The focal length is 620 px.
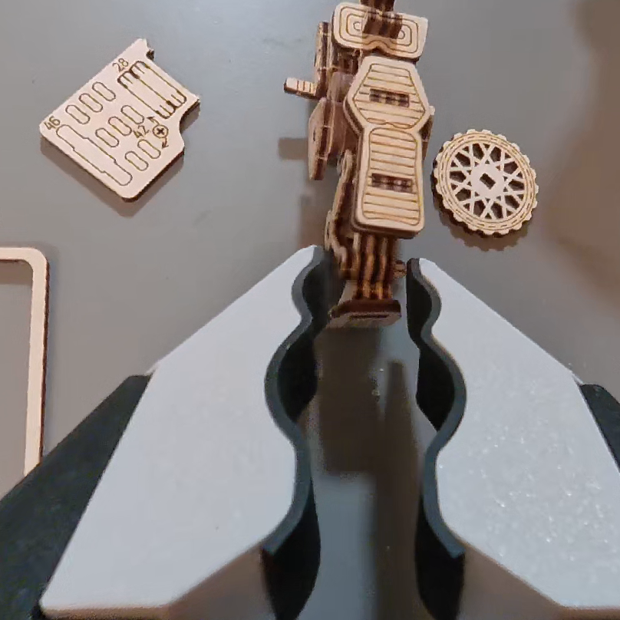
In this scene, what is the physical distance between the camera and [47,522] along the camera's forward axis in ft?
0.250

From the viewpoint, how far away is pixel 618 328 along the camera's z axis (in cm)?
17.8

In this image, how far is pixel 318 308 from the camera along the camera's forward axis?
121mm

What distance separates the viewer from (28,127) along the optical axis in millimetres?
163

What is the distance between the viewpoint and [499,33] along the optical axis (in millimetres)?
196
